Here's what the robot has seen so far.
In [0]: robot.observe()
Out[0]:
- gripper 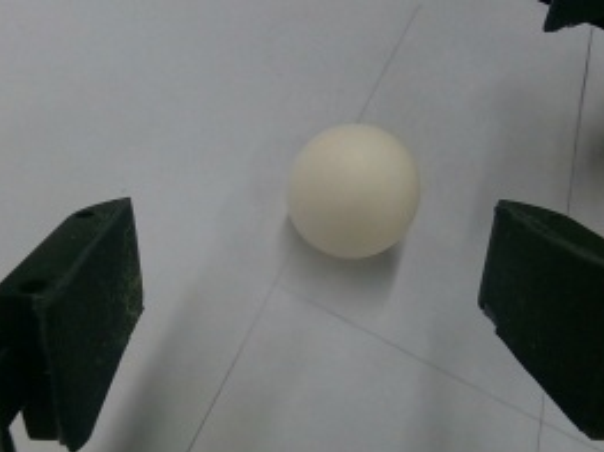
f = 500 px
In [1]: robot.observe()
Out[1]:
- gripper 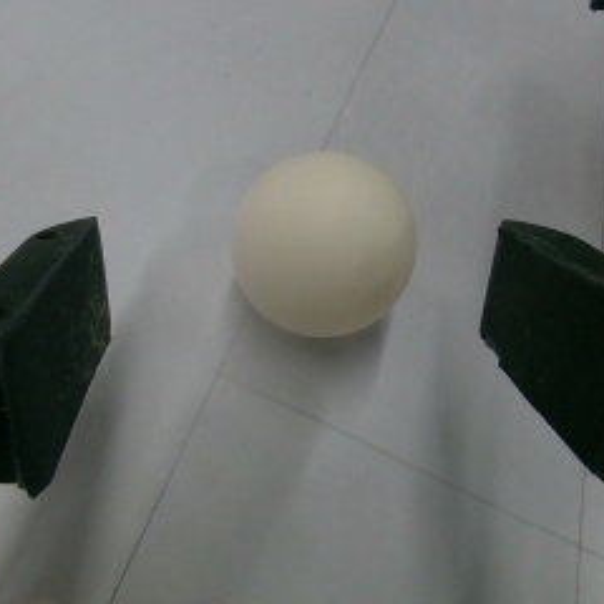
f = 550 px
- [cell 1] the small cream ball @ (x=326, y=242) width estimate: 3.7 cm
